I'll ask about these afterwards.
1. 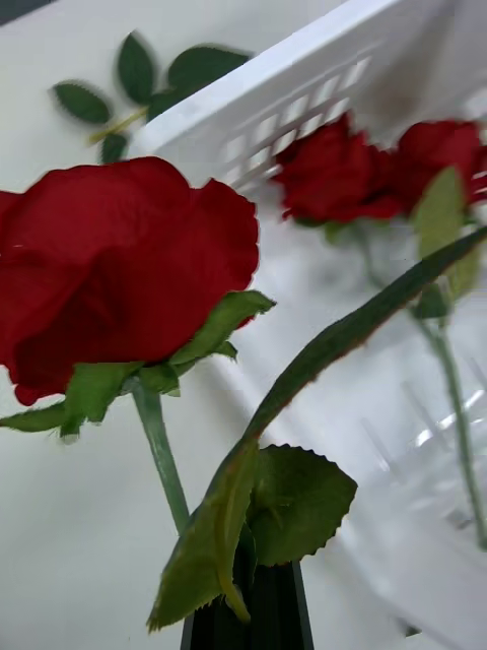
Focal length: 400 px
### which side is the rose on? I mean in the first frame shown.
right

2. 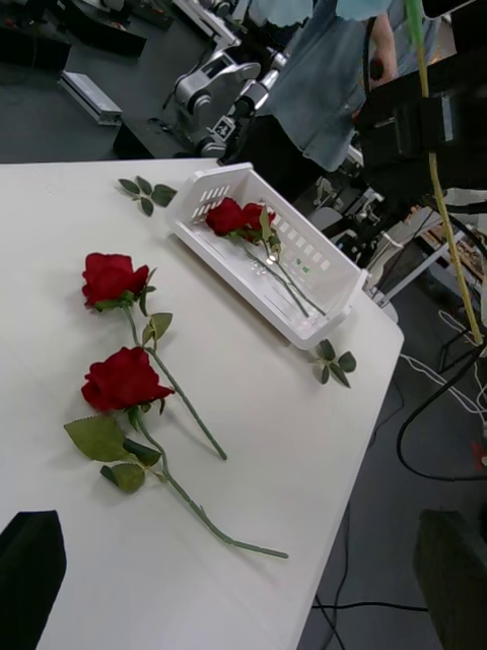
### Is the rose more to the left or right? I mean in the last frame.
left

